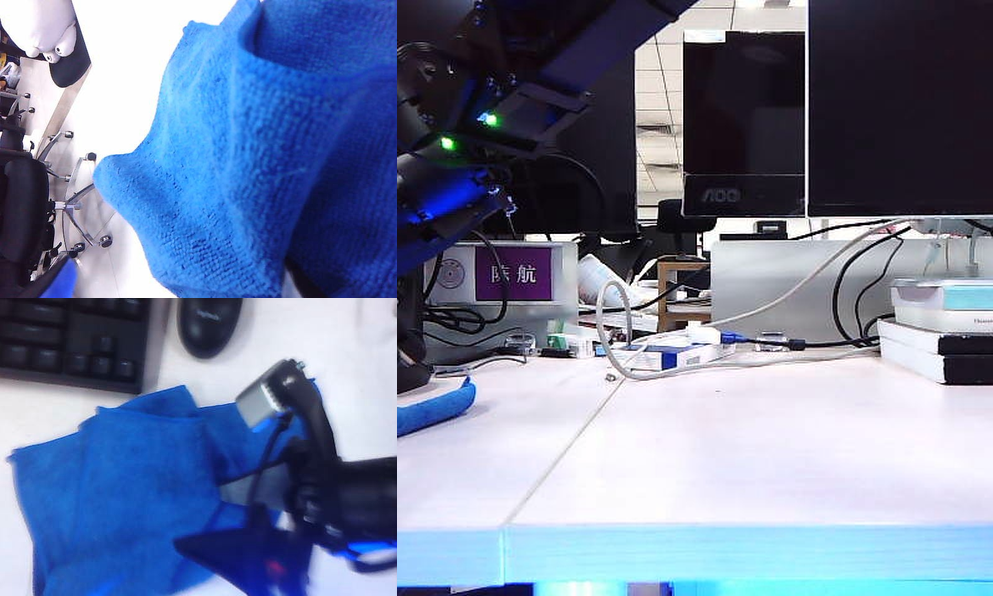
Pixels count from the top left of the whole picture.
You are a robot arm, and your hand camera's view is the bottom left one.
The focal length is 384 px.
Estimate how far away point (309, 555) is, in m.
0.22
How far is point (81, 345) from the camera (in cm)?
34.0
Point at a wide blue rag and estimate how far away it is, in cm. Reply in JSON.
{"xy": [115, 503], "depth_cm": 32.5}
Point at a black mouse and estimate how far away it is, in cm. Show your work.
Pixel: (211, 303)
Endpoints: (178, 303), (240, 312)
Span in pixels = sqrt((240 - 178)**2 + (312 - 303)**2) = 63 px
True span ~ 6.0 cm
Depth = focal length * true span / span in pixels = 384 * 6.0 / 63 = 36.6 cm
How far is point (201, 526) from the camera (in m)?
0.33
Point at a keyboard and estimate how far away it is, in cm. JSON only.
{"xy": [47, 316], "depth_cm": 33.4}
